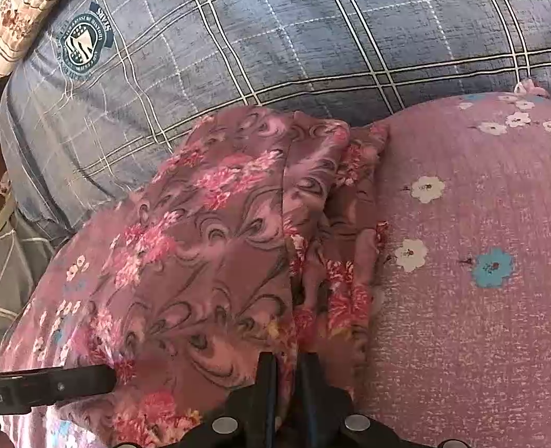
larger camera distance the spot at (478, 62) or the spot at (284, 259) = The spot at (478, 62).
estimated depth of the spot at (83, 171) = 538 mm.
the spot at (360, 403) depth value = 119 mm.
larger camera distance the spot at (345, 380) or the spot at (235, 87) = The spot at (235, 87).
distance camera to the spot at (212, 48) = 354 mm.
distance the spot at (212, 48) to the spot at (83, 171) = 357 mm.
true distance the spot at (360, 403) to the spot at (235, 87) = 360 mm.
